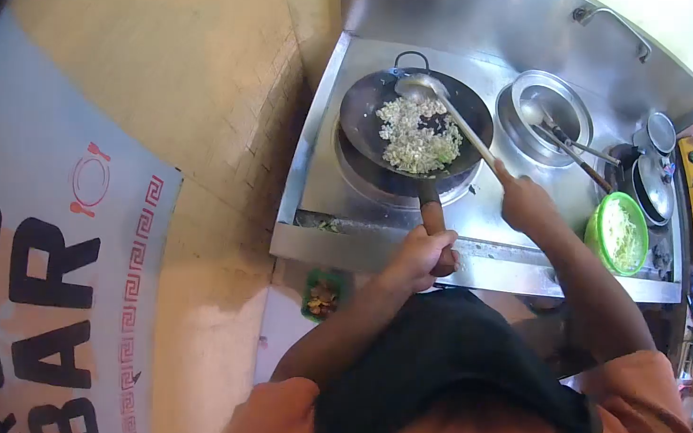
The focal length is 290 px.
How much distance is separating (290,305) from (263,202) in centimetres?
52.3

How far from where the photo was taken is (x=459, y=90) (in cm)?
65.6

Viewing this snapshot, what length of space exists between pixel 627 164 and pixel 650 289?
0.418 metres

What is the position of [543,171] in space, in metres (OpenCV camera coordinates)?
(0.570, -0.139, 0.708)

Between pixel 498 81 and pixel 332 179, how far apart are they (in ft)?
2.026

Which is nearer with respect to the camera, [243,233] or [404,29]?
[404,29]

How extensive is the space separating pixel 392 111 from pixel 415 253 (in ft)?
1.509

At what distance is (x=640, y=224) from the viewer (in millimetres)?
506

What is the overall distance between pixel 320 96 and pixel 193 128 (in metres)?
0.356

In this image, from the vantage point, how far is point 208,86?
24.51 inches

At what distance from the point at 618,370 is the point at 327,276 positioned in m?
1.099

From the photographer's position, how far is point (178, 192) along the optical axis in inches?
24.29

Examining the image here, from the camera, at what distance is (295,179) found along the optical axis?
71.0 centimetres

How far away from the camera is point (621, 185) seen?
23.69 inches

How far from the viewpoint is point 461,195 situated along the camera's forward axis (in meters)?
0.707

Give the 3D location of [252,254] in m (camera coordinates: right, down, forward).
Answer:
(-0.369, 0.145, 1.094)

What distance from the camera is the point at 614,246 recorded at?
0.535 metres

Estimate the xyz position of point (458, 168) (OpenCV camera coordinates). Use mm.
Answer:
(254, -111, 627)

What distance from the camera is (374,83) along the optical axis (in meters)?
0.682
